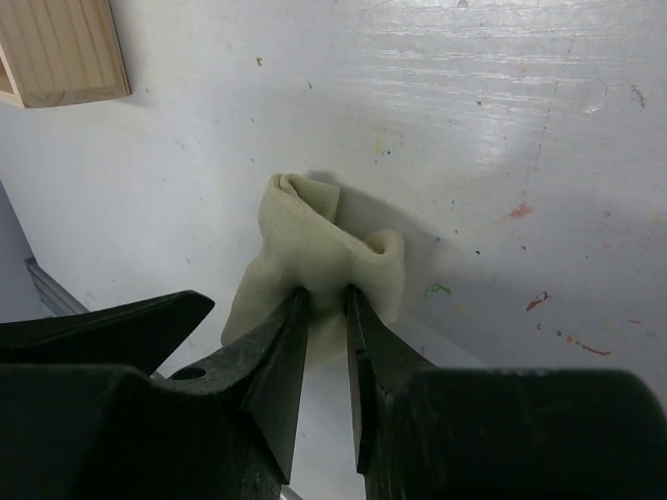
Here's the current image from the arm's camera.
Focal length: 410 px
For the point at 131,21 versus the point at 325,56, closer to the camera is the point at 325,56.
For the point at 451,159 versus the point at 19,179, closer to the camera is the point at 451,159.
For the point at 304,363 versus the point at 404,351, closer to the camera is the point at 404,351.
